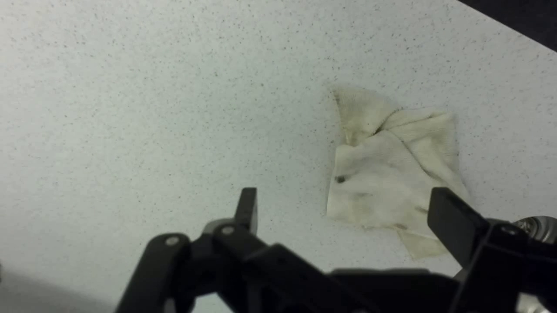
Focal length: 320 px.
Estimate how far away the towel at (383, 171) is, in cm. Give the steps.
Actual size ≈ 14.3 cm
Edges: (333, 169), (460, 174)
Apparent size = √((460 − 333)² + (174 − 169)²) = 127 px
Distance = focal length × actual size / apparent size = 320 × 14.3 / 127 = 36.0 cm
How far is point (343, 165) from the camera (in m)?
0.363
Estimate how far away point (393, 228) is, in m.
0.411
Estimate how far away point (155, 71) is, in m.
0.338
